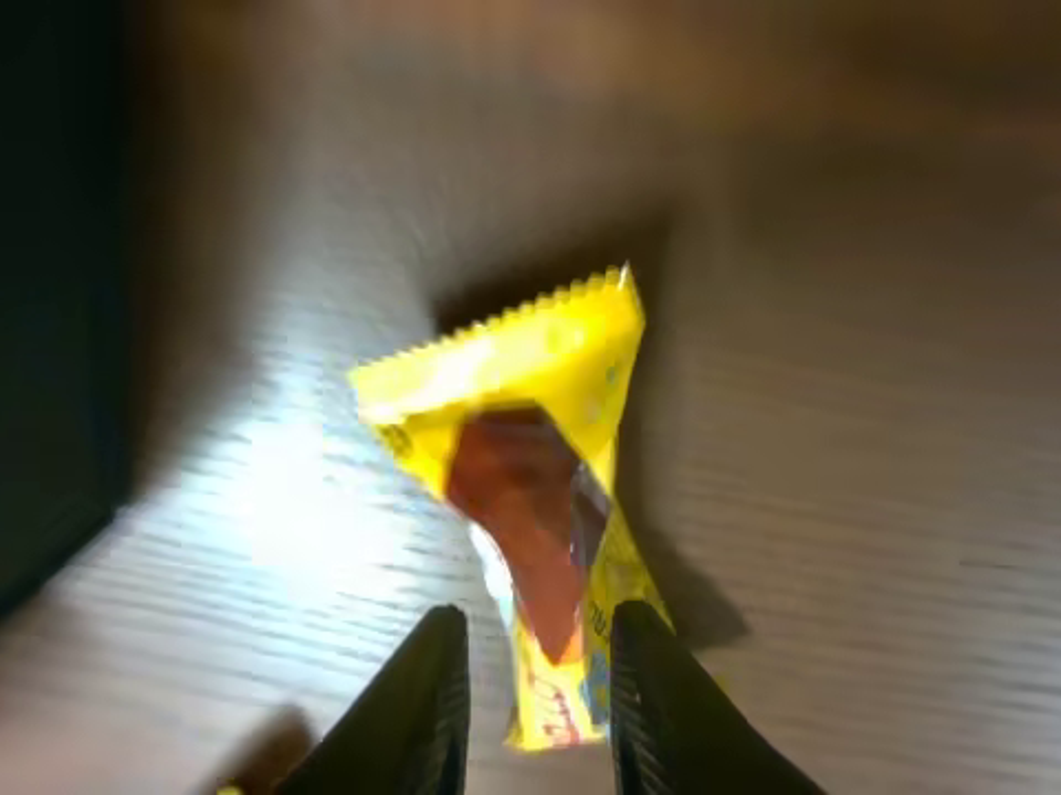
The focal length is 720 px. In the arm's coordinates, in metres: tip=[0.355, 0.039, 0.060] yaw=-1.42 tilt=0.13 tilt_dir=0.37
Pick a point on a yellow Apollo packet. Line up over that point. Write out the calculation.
Yellow Apollo packet: at (494, 405)
Where the gripper would land: (539, 450)
Gap right in the image: about -0.007 m
Gap up in the image: about 0.022 m
Image right, in the arm's axes = (cos(yaw), sin(yaw)) = (cos(-1.42), sin(-1.42)) = (0.150, -0.989)
Image up, in the arm's axes = (-sin(yaw), cos(yaw)) = (0.989, 0.150)
Move = gap right * image right + gap up * image up = -0.007 * (0.150, -0.989) + 0.022 * (0.989, 0.150) = (0.021, 0.010) m
New position = tip + move = (0.355, 0.039) + (0.021, 0.010) = (0.376, 0.049) m
Length of the move = sqrt(0.021^2 + 0.010^2) = 0.023 m
Lined up before moving (within 0.02 m)? 0.023 >= 0.02, so no
